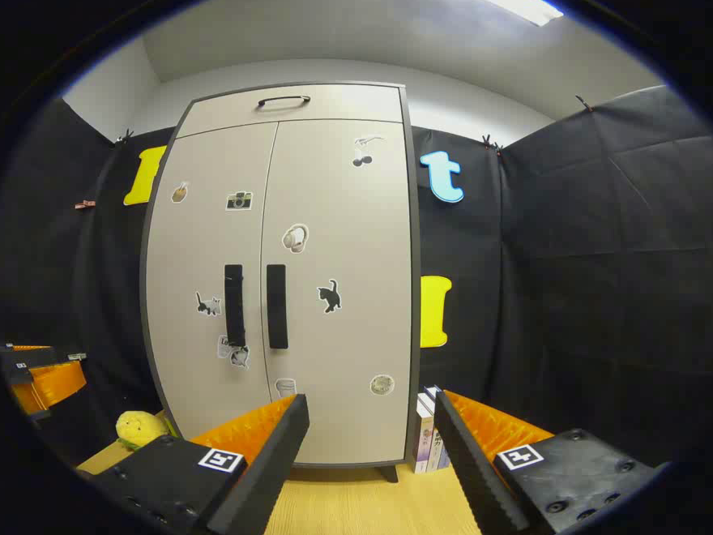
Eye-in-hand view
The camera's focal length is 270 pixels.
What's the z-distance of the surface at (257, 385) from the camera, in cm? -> That's 38.2 cm.
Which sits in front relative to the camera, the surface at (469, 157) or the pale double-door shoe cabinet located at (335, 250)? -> The pale double-door shoe cabinet located at (335, 250) is nearer.
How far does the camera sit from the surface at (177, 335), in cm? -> I'd say 37.5 cm.
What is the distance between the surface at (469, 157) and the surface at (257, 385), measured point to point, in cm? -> Somewhere around 121.9 cm.
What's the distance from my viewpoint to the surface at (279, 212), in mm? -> Depth: 406 mm.
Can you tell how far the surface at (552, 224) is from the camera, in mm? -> About 739 mm from the camera.
